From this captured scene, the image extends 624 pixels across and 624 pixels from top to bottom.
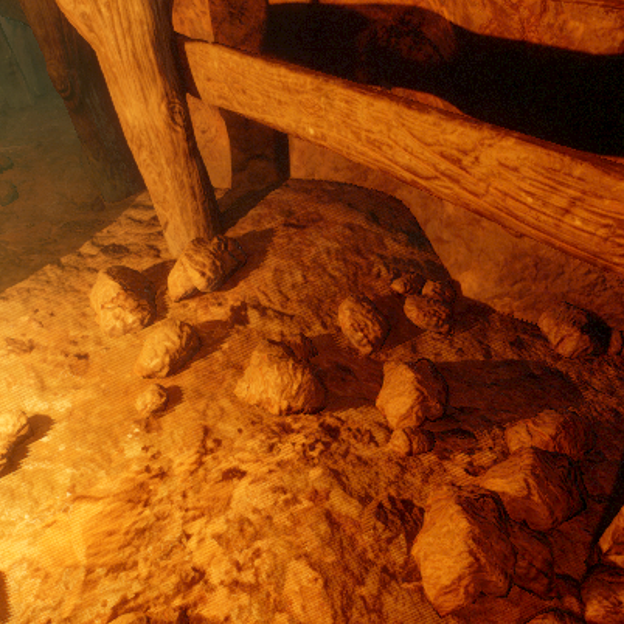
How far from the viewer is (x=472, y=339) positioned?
2.32m

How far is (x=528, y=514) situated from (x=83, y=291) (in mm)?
2514

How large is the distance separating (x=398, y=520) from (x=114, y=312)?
1716mm

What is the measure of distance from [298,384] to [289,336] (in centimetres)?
42

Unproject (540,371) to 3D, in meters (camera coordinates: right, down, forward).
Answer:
(0.99, 0.27, 2.10)

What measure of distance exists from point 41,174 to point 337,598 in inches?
158

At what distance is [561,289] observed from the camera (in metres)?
2.20

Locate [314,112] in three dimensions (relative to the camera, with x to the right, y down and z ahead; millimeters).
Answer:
(12, -707, 1888)

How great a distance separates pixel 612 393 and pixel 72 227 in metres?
3.37

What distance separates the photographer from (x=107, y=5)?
2.21m

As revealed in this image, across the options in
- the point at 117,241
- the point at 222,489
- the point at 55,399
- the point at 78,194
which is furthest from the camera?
the point at 78,194

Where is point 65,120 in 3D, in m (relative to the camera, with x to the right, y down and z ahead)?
(-2.34, -1.79, 5.04)

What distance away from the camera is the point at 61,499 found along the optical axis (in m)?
1.82

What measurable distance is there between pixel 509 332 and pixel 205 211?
5.67 feet

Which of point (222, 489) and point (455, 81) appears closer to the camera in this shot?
point (222, 489)

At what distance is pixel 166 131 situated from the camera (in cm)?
250

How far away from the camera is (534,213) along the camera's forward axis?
1.33 metres

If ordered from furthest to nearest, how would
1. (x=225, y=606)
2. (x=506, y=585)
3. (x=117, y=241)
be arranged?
(x=117, y=241) → (x=225, y=606) → (x=506, y=585)

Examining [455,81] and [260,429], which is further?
[455,81]

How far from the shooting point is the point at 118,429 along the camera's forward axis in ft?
6.90

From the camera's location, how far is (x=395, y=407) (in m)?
1.84

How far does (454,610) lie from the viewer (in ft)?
3.93

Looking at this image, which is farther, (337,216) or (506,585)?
(337,216)
